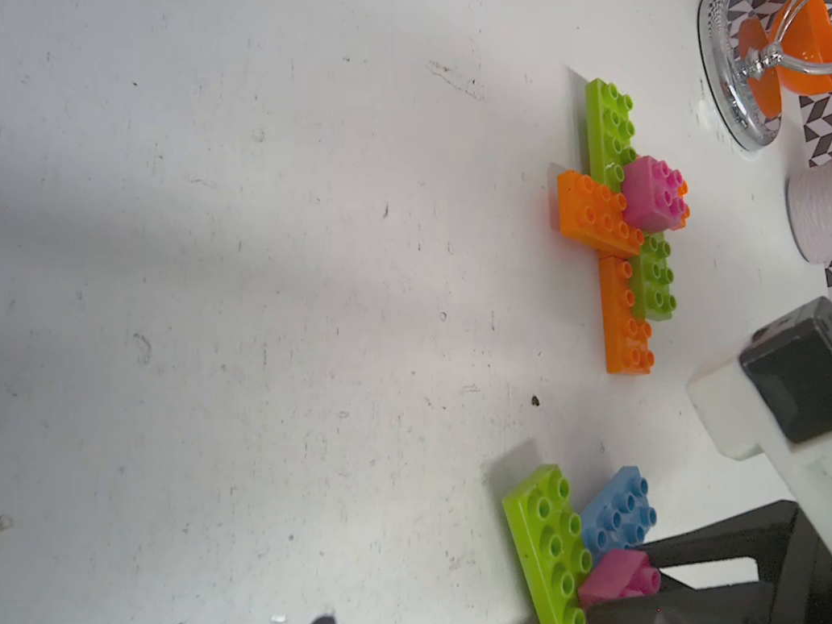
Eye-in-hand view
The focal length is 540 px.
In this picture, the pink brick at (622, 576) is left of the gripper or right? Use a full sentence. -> Compared with the jaws, the pink brick at (622, 576) is off to the right.
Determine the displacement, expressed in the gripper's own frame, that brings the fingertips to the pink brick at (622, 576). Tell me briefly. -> You'd move 0.068 m right, 0.109 m down and 0.096 m forward.
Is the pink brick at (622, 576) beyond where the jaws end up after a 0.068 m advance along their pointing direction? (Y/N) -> Y.
